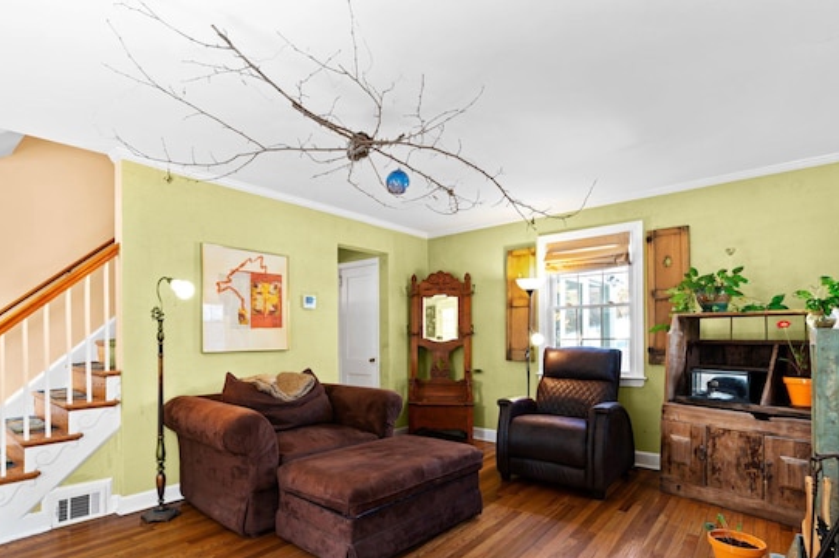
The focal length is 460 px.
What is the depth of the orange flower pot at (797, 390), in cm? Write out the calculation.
Edges: (797, 376), (797, 407)
Real size ≈ 19.8 cm
Size in the image = 407 - 376 = 31 px
Distance = focal length · real size / size in the image = 460 · 19.8 / 31 = 293.8 cm
